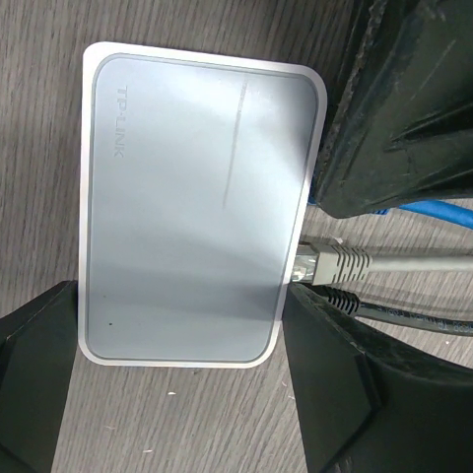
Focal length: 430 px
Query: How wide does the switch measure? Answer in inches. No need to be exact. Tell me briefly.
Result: Around 3in, I'd say.
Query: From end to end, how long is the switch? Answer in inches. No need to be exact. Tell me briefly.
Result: I'd say 4in.
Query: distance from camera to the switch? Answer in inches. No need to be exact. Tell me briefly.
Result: It's 5in away.
